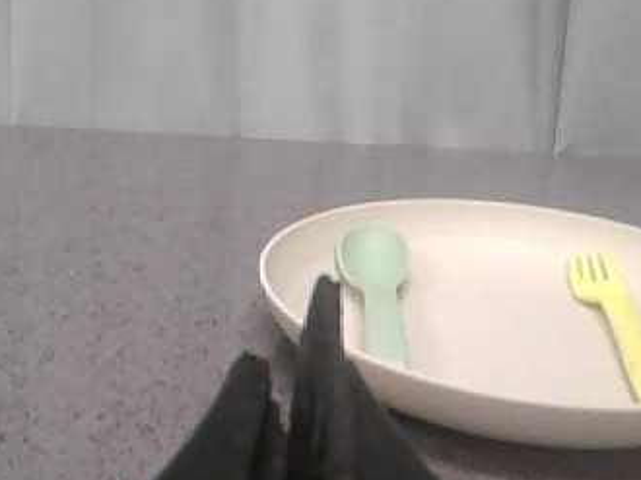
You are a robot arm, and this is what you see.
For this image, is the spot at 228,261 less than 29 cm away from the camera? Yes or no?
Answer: No.
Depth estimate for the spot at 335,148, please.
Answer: I'd estimate 76.3 cm.
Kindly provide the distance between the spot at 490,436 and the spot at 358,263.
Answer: About 15.1 cm.
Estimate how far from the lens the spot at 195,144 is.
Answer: I'd estimate 74.9 cm.
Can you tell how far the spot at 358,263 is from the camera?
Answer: It's 46.3 cm away.
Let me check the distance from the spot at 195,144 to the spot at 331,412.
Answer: About 65.9 cm, straight-line.
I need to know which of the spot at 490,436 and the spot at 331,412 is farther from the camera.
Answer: The farther one is the spot at 490,436.
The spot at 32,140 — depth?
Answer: 73.1 cm, roughly.
